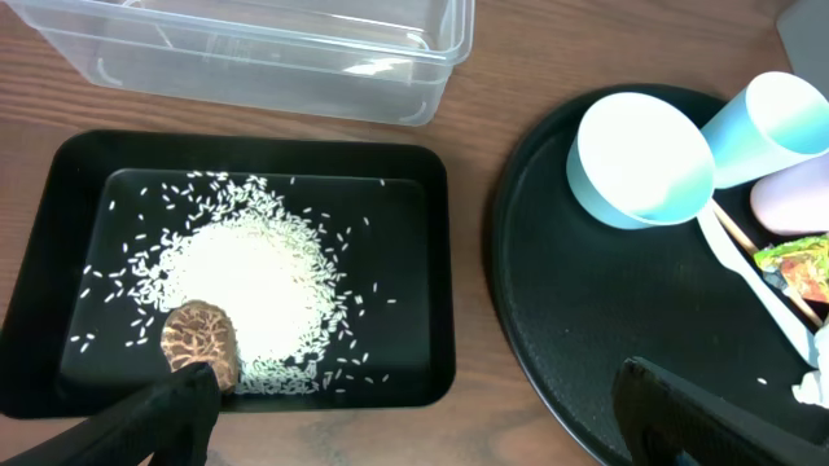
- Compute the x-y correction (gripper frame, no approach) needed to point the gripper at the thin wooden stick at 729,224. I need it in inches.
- It's 11.0 inches right and 3.3 inches down.
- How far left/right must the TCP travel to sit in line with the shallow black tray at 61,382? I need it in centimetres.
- Around 23.0 centimetres left.
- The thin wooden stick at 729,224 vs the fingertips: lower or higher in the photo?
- The thin wooden stick at 729,224 is higher in the photo.
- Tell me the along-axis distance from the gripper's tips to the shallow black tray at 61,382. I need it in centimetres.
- About 12.8 centimetres.
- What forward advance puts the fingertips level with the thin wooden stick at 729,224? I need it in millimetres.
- Around 269 millimetres forward.
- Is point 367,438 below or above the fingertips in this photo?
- Point 367,438 appears below the fingertips in the photo.
